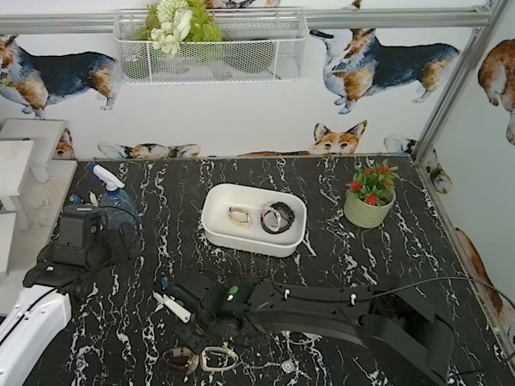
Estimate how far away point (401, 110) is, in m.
1.168
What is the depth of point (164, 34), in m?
0.825
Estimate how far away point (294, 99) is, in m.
1.142
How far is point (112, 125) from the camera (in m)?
1.180
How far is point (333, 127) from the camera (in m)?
1.217
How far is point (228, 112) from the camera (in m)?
1.151
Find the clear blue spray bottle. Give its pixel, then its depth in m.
(100, 173), 0.969 m
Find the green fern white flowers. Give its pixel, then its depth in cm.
(175, 19), 80.9 cm
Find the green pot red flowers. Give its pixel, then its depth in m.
(371, 195), 1.012 m
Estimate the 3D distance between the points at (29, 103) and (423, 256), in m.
1.060
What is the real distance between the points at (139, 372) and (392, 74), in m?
0.924
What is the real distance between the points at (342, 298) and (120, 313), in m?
0.557
